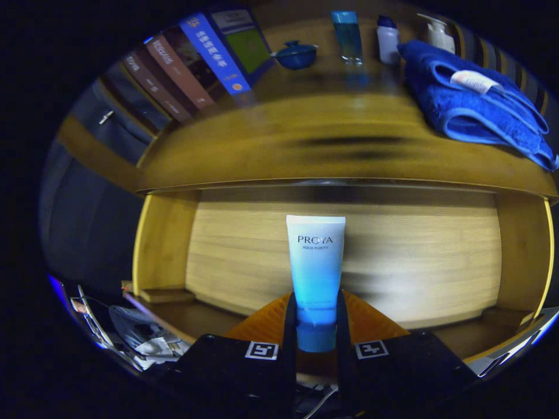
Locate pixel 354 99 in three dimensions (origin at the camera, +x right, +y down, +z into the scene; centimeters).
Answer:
(6.7, -12.9, 14.9)

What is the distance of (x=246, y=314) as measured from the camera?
230mm

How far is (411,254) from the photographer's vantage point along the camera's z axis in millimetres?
178

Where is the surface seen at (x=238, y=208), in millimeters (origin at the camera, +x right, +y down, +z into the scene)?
(-65, -3, 294)

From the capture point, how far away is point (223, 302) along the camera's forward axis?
0.25 meters

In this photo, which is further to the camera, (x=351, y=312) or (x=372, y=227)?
(x=372, y=227)

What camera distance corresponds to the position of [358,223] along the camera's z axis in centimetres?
21.9

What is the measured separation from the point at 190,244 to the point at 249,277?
5.32 inches

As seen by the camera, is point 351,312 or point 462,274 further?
point 462,274

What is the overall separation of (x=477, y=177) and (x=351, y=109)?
5.04 inches

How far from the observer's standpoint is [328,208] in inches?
9.45

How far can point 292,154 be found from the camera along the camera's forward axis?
0.14m

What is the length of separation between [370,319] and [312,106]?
0.678ft

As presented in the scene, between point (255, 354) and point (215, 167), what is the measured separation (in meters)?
0.17

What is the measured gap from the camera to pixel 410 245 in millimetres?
182

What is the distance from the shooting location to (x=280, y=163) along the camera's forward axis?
14.4 centimetres

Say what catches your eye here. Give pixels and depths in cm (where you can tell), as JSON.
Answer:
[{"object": "white bottle", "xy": [388, 39]}, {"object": "open wooden drawer", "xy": [424, 273], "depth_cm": 16.3}, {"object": "folded blue towel", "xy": [477, 105]}, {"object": "blue bottle", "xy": [347, 36]}, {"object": "white-to-blue tube", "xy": [315, 273], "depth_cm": 10.1}, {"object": "pump bottle", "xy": [439, 34]}]

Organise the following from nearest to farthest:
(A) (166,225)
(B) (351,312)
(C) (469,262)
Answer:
(B) (351,312)
(C) (469,262)
(A) (166,225)
